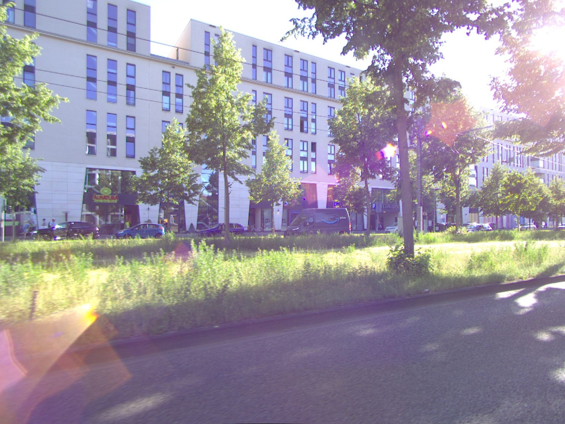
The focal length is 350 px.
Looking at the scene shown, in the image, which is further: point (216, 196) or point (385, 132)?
point (216, 196)

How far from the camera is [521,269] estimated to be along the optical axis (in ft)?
29.7

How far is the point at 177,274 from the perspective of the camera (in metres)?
6.72

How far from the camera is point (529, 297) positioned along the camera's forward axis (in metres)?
6.92

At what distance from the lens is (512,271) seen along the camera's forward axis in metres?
8.58

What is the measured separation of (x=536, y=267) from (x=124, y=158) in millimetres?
38179

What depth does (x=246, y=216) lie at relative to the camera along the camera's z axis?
151 ft

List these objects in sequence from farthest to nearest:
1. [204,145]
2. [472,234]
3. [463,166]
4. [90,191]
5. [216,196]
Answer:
[216,196] → [90,191] → [463,166] → [472,234] → [204,145]

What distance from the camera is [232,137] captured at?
59.8 ft

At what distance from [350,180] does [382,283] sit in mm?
32903

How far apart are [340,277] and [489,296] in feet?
9.70

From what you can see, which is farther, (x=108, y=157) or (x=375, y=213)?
(x=375, y=213)

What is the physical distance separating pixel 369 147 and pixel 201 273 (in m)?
18.6

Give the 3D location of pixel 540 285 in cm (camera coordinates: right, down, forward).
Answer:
(582, 160, 811)

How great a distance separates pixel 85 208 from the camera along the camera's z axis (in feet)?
119

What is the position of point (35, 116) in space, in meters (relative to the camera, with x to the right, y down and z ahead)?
(-10.14, -3.76, 13.87)

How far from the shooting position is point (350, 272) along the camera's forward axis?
7029 millimetres

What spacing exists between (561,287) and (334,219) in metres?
22.3

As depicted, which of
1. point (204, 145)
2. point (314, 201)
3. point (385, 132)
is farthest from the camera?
point (314, 201)

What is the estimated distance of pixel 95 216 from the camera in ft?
129

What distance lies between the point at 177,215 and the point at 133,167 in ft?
23.7

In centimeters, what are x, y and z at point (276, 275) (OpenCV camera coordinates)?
(-11, 109, 620)

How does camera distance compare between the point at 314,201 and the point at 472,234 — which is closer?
the point at 472,234
